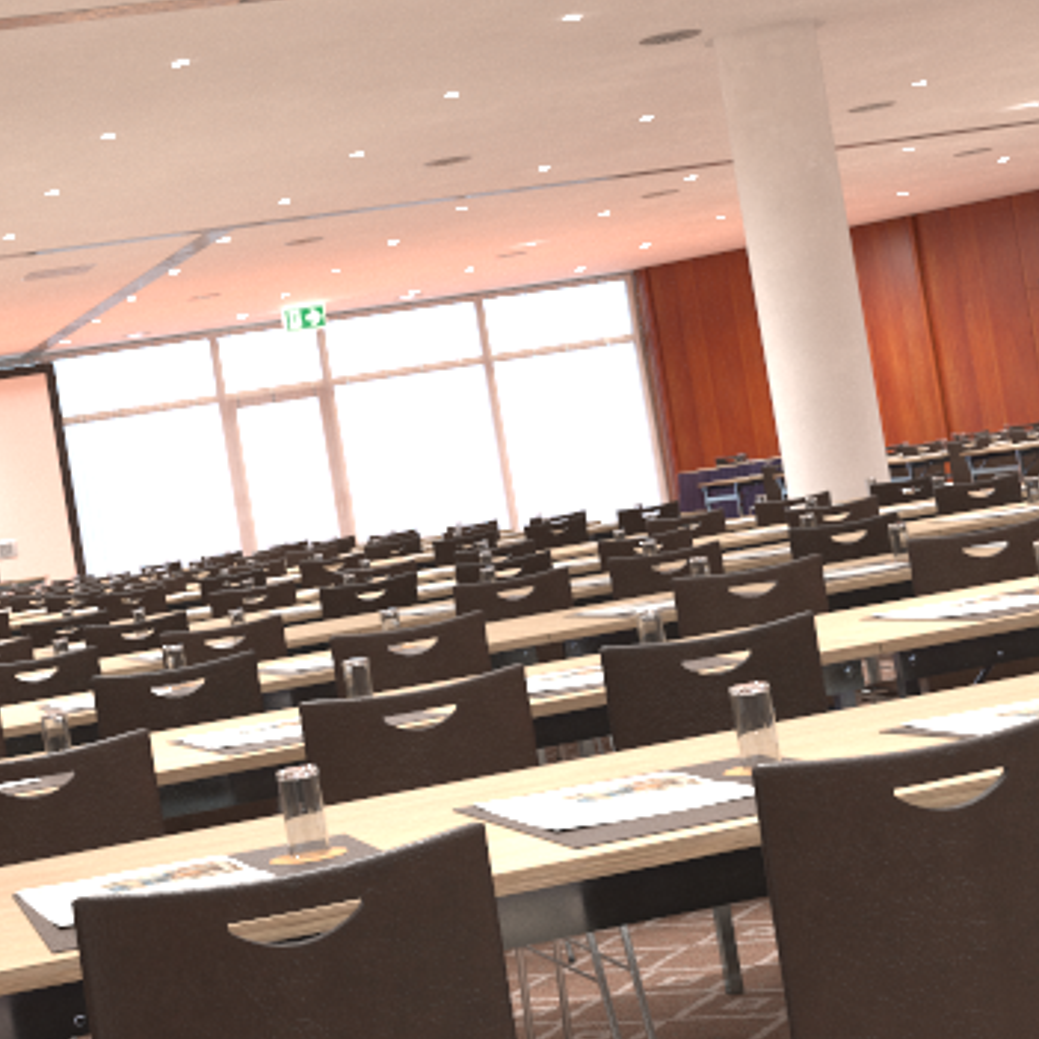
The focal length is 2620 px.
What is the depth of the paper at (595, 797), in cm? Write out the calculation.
Opposite edges: (490, 820), (747, 781)
True size ≈ 34.6 cm
Size in the image = √((747 − 490)² + (820 − 781)²) = 260 px
Depth = focal length × true size ÷ size in the image = 2620 × 34.6 ÷ 260 = 348.7 cm
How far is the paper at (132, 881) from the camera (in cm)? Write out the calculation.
Opposite edges: (29, 914), (259, 868)
True size ≈ 29.8 cm
Size in the image = √((259 − 29)² + (914 − 868)²) = 235 px
Depth = focal length × true size ÷ size in the image = 2620 × 29.8 ÷ 235 = 332.2 cm
